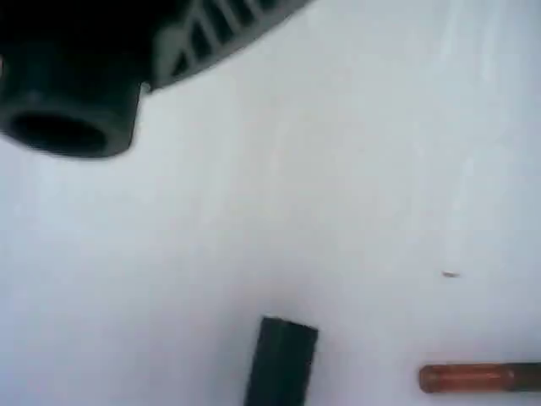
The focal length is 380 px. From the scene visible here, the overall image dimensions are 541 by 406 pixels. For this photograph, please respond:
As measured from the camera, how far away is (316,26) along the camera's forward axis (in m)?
0.264

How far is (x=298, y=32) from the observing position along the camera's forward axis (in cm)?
26.5

